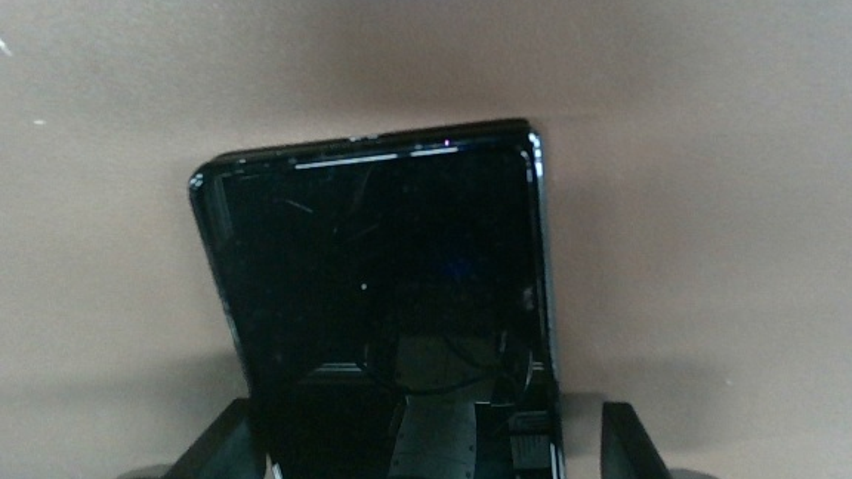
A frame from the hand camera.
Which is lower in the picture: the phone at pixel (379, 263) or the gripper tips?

The gripper tips

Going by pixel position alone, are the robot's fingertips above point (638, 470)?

Yes

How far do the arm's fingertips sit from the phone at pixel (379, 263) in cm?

About 6.4 centimetres

